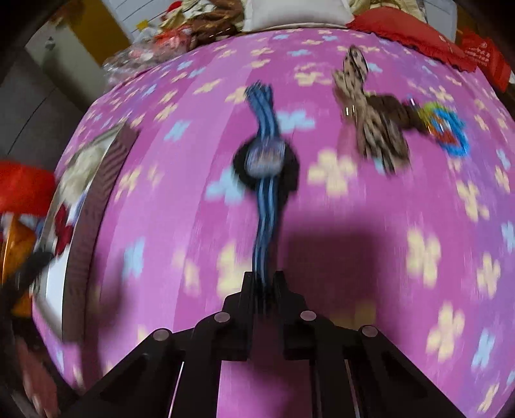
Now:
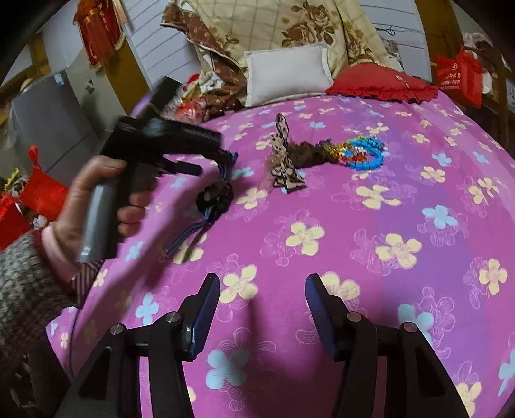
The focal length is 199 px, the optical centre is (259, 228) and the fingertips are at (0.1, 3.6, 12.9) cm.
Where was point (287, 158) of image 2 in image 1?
[379, 116]
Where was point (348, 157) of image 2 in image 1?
[439, 132]
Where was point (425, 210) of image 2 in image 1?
[502, 228]
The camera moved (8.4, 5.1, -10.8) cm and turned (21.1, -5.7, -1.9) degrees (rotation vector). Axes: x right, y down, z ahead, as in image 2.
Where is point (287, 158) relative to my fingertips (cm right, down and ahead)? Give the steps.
Same point in image 1: (379, 116)
Lens distortion: too large to triangulate
Depth ≈ 24.3 cm
Right of the camera ≈ 3.6 cm
Down from the camera ≈ -9.0 cm
From the fingertips = (right, down, depth) − fingertips = (3.6, -9.0, 24.3) − (0.1, 3.6, 12.9) = (3.5, -12.6, 11.4) cm
Between the fingers? no
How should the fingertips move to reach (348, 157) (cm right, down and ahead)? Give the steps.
Same point in image 1: (439, 132)
Lens distortion: too large to triangulate
Depth ≈ 23.8 cm
Right of the camera ≈ 12.1 cm
Down from the camera ≈ -9.6 cm
From the fingertips = (right, down, depth) − fingertips = (12.1, -9.6, 23.8) − (0.1, 3.6, 12.9) = (12.0, -13.2, 10.9) cm
Between the fingers? no
